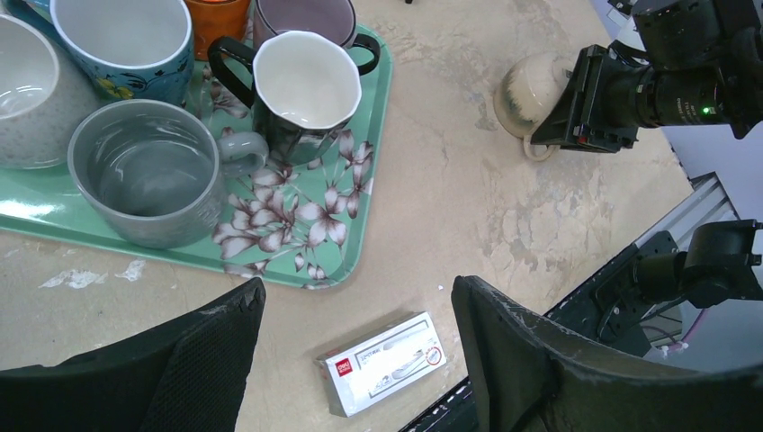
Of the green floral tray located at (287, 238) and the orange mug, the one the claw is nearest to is the green floral tray.
